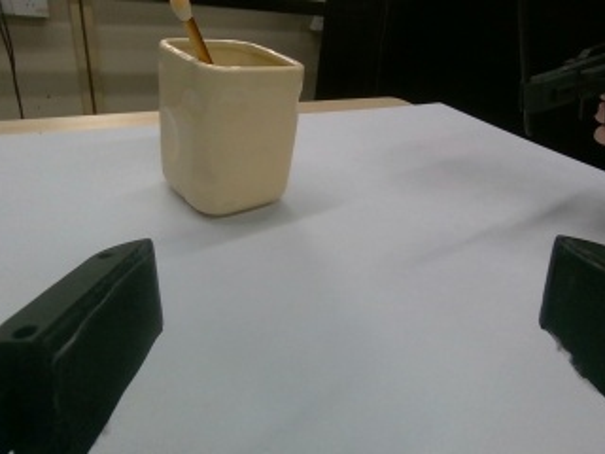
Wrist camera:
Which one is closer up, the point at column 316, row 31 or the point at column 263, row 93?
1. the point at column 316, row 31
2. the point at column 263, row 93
2
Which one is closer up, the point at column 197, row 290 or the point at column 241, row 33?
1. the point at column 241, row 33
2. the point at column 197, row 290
2
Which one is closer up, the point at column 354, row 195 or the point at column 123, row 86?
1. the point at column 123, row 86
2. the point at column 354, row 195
2
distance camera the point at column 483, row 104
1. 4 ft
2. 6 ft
1
